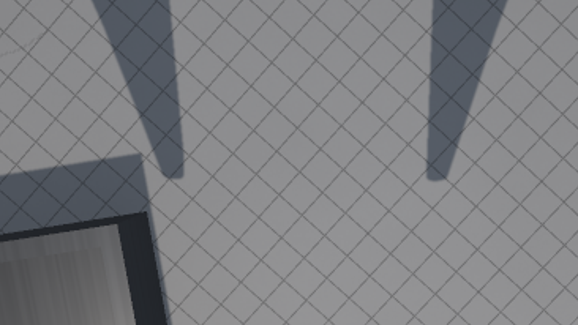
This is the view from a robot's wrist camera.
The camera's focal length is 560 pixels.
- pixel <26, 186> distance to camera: 16 centimeters.
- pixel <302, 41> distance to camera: 15 centimeters.
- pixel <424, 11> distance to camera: 15 centimeters.
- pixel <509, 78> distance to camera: 15 centimeters.
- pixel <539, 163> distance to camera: 15 centimeters.
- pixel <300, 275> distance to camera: 15 centimeters.
